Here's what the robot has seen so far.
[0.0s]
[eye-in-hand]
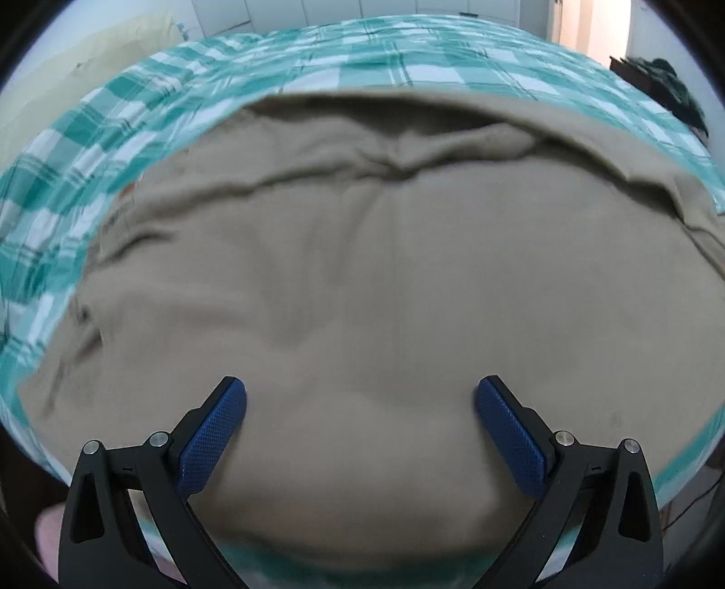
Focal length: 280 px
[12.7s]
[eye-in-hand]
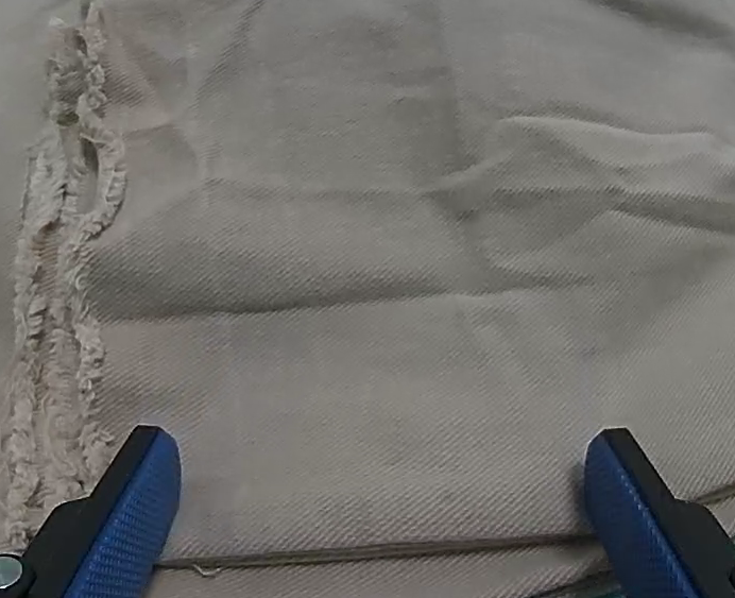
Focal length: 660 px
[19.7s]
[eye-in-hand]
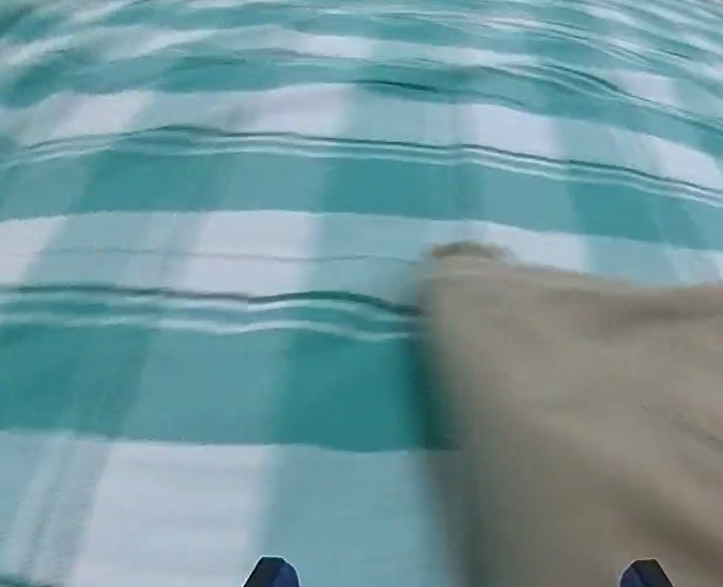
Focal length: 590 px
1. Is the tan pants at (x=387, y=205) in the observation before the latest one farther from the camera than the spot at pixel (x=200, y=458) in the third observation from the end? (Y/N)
Y
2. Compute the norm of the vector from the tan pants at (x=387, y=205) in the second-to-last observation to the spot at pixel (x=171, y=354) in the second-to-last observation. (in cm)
6.0 cm
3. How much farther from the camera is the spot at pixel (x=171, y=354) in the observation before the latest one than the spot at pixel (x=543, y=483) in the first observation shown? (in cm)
7.5 cm
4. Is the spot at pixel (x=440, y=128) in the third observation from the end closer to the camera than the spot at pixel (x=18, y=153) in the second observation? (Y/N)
N
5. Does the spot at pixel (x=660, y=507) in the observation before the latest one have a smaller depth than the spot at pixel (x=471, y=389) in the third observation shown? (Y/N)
Y
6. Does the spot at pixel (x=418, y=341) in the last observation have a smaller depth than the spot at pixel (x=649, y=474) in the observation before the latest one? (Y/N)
N
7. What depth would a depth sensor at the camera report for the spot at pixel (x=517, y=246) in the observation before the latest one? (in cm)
14.7 cm
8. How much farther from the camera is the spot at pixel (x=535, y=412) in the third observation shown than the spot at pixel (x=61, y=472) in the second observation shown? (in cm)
10.4 cm
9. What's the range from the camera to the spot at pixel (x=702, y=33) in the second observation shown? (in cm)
19.4 cm
